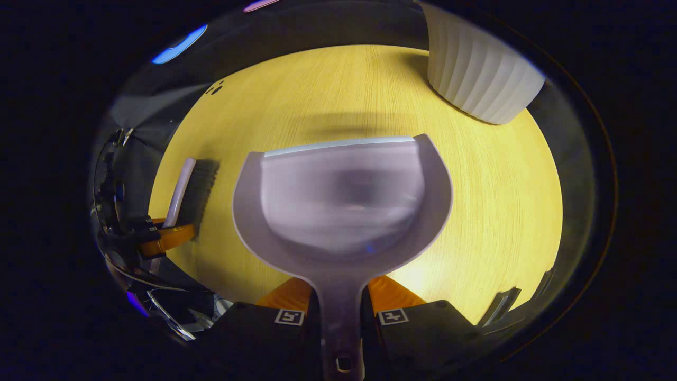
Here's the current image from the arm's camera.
Give the 3D distance separating the spot at (x=214, y=198) and the spot at (x=339, y=119).
Options: 112 millimeters | 28 millimeters | 225 millimeters | 56 millimeters
-> 225 millimeters
depth of the spot at (x=479, y=238)
Options: 238 millimeters | 152 millimeters
-> 152 millimeters
How far apart are the spot at (x=479, y=238) and the spot at (x=322, y=108) in real space, point to point?
Options: 297 millimeters | 603 millimeters | 1227 millimeters | 2494 millimeters
-> 297 millimeters
